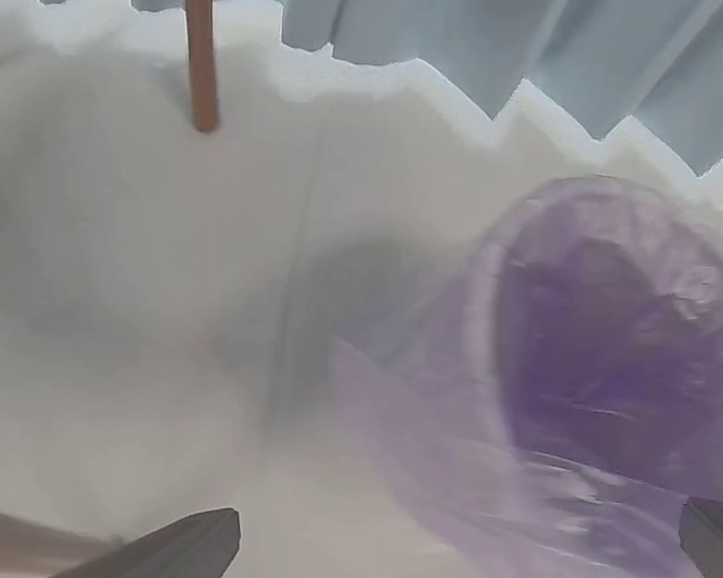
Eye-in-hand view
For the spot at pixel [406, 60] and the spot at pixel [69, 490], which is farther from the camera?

spot at pixel [406, 60]

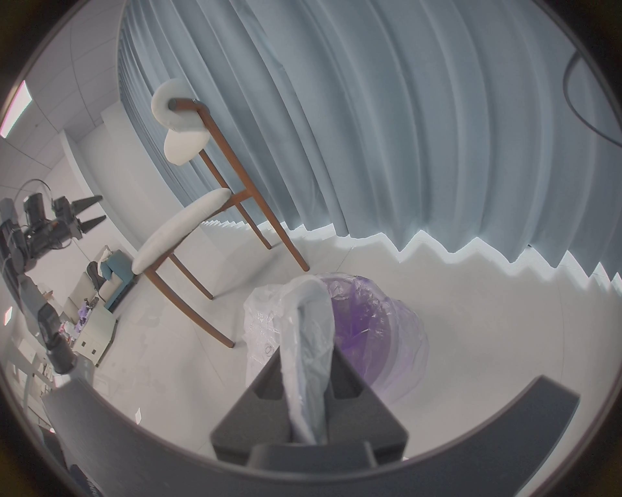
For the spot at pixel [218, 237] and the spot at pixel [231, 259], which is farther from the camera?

spot at pixel [218, 237]

